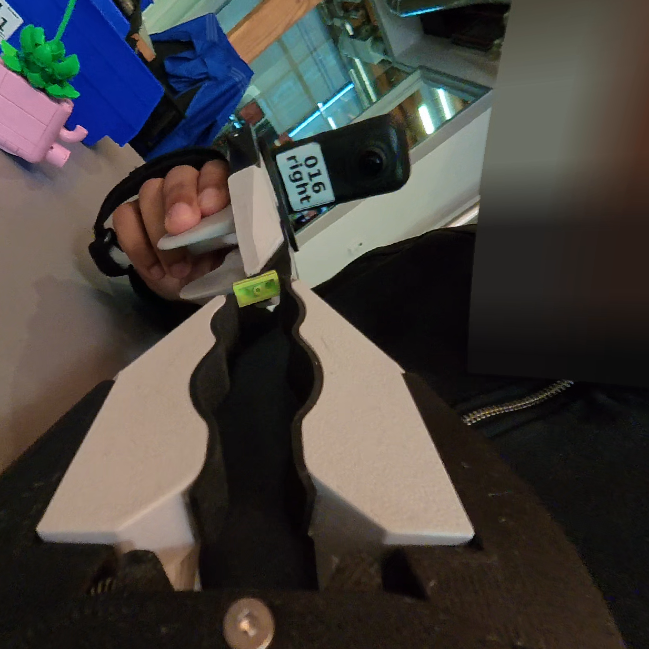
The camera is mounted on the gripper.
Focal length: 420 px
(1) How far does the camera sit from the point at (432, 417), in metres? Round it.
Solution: Close to 0.09 metres.
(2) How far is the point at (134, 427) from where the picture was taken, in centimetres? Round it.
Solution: Estimated at 8 centimetres.
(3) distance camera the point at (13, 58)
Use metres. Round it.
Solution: The depth is 0.24 metres.
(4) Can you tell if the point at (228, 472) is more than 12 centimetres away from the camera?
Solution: yes
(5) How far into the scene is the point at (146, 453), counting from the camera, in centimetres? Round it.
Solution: Roughly 7 centimetres.
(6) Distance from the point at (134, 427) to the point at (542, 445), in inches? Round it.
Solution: It comes to 8 inches.
